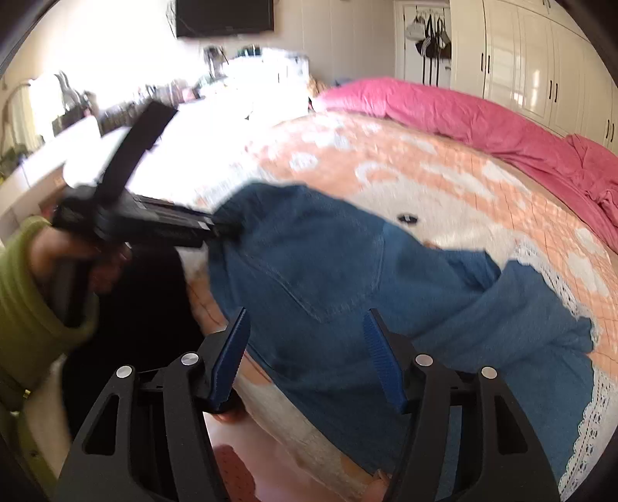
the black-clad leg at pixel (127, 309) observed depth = 182 mm
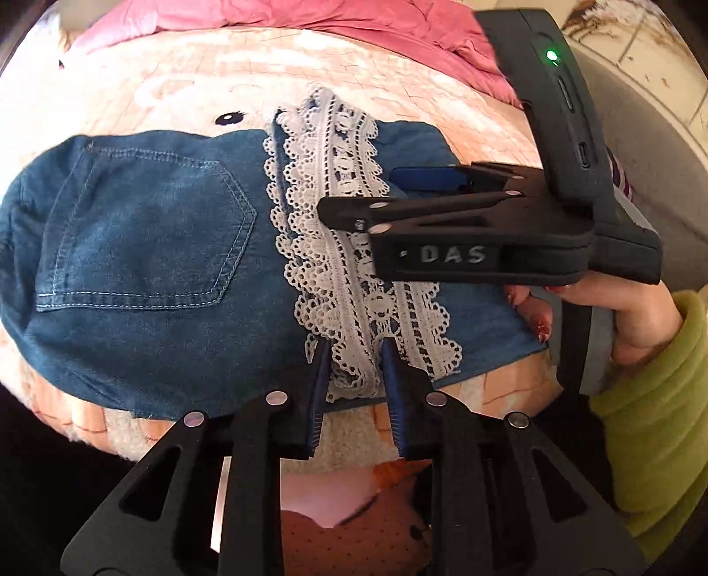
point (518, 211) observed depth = 81 mm
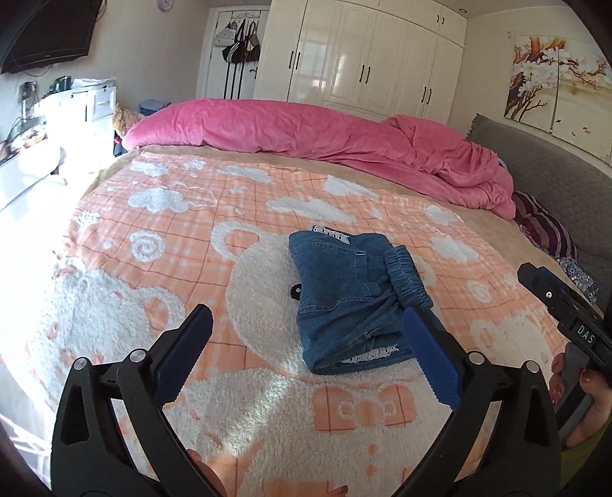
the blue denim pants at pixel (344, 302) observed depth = 222 mm
